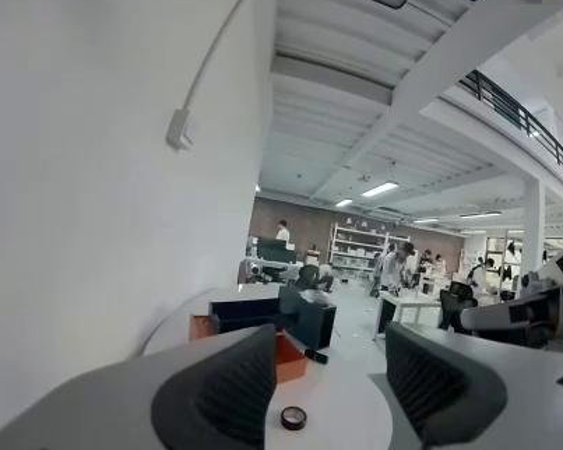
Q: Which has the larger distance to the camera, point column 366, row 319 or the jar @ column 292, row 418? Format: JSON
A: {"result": "point column 366, row 319"}
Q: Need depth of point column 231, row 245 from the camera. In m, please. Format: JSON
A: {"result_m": 1.69}
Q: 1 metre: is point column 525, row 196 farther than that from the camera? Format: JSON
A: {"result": true}
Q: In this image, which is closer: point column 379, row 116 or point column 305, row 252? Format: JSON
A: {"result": "point column 379, row 116"}
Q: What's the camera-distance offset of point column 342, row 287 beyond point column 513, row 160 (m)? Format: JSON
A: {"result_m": 3.05}
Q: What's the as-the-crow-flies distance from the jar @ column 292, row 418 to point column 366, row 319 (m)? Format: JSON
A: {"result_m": 3.76}
